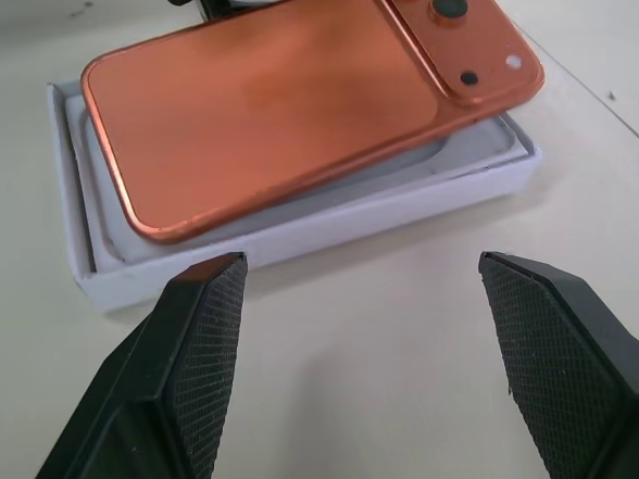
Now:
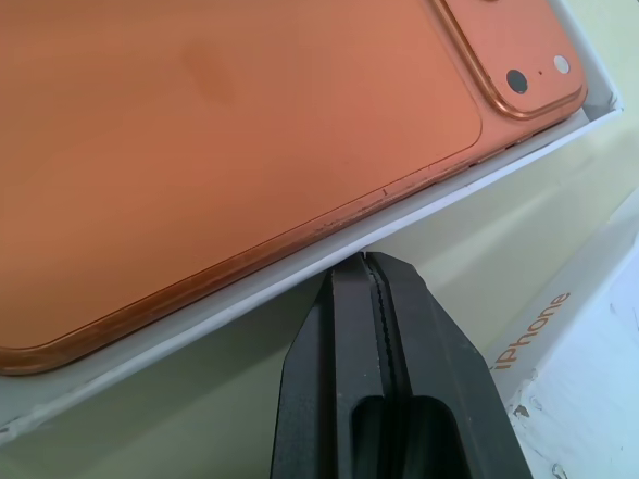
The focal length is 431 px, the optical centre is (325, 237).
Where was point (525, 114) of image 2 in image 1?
moved
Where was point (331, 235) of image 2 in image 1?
moved
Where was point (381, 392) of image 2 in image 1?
on the gripper
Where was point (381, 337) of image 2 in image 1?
on the gripper
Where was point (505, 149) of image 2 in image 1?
on the gripper
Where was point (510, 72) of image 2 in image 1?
moved
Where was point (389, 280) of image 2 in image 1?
on the gripper
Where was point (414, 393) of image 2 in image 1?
on the gripper
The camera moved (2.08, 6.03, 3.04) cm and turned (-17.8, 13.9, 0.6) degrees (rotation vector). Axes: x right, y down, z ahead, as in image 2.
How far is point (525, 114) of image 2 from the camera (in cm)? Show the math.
Match in image 1: it moved, so can't triangulate
Depth ≈ 10.5 cm
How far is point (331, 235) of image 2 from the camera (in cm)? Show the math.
Match in image 1: it moved, so can't triangulate
Depth ≈ 8.4 cm
